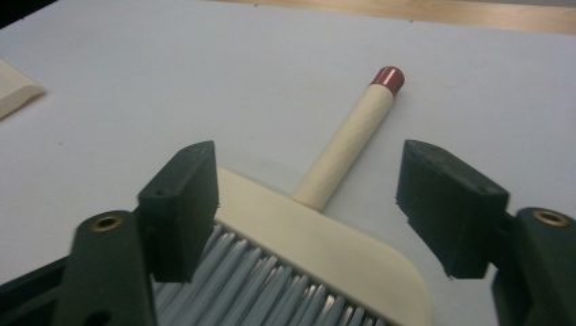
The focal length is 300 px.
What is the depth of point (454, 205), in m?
0.076
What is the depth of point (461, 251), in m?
0.074
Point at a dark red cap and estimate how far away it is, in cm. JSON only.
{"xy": [389, 78], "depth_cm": 23.1}
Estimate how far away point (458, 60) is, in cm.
26.0
